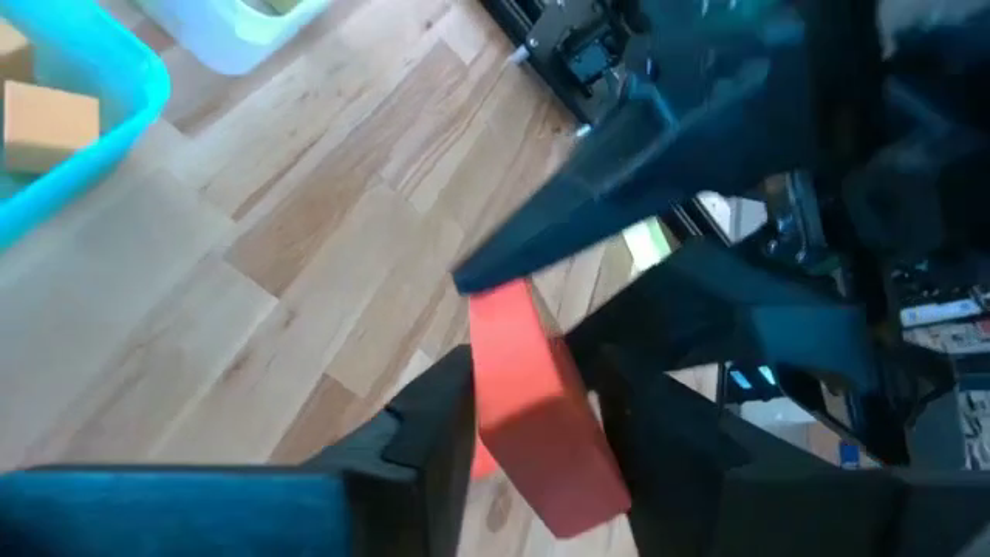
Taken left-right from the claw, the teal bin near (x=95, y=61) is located 19.2 cm to the left.
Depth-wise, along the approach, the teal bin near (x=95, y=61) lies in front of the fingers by 14.6 cm.
